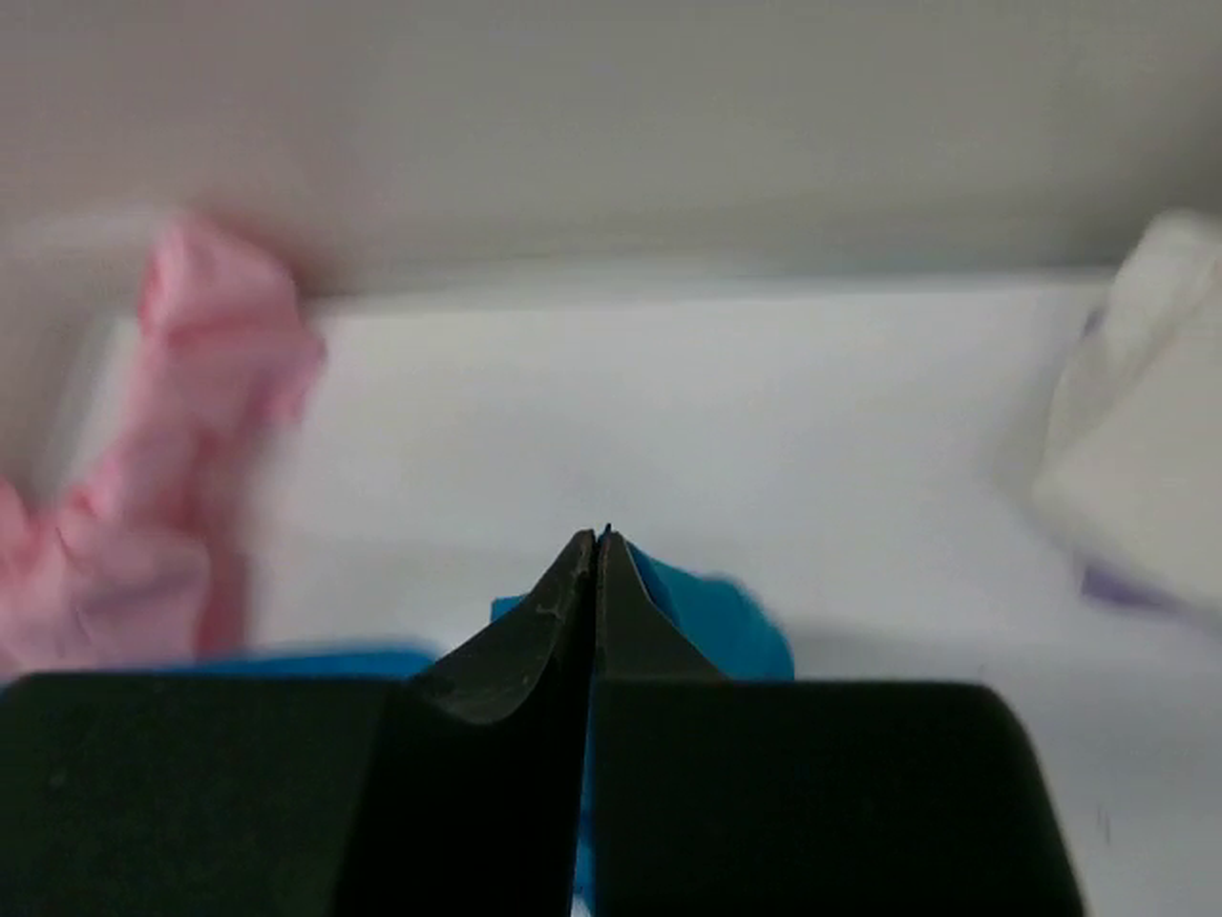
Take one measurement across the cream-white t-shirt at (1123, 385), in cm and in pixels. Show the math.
True size ≈ 21.8 cm
Edge pixels: (1123, 262), (1123, 604)
Size in pixels = 604 − 262 = 342 px
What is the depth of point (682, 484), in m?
0.560
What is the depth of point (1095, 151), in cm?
48.2
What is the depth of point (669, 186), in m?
0.559
